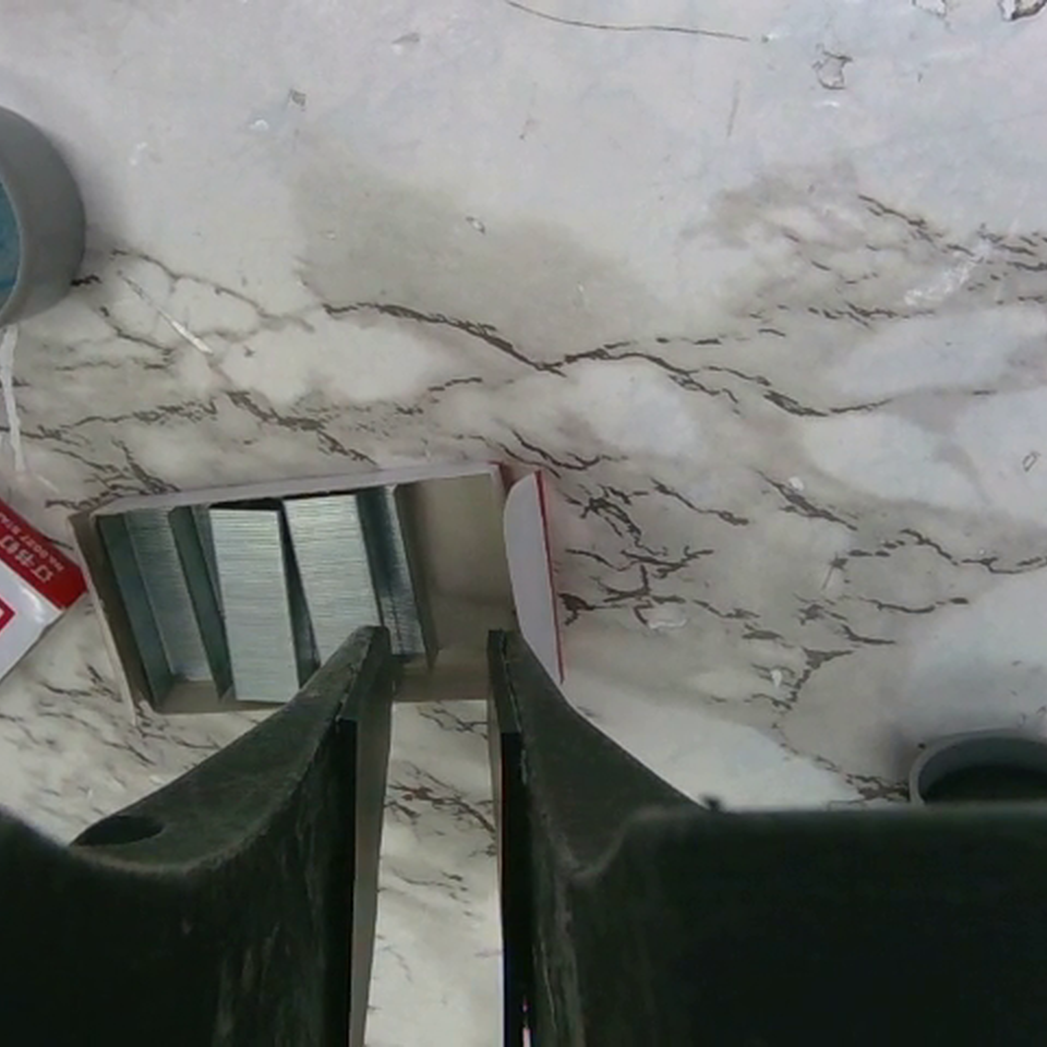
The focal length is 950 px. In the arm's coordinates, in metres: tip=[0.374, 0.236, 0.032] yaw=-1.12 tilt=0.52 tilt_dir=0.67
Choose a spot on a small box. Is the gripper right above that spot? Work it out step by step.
Small box: pixel (474, 507)
Going straight down, the gripper lands at: (454, 617)
Error right in the image ~ 0.004 m
Error up in the image ~ 0.020 m
Image right, in the arm's axes = (cos(yaw), sin(yaw)) = (cos(-1.12), sin(-1.12)) = (0.436, -0.900)
Image up, in the arm's axes = (-sin(yaw), cos(yaw)) = (0.900, 0.436)
Move = error right * image right + error up * image up = 0.004 * (0.436, -0.900) + 0.020 * (0.900, 0.436) = (0.020, 0.005) m
Target = tip + move = (0.374, 0.236) + (0.020, 0.005) = (0.394, 0.241) m
Distance to move = sqrt(0.020**2 + 0.005**2) = 0.021 m
Lined up (within 0.02 m)? 0.021 >= 0.02, so no
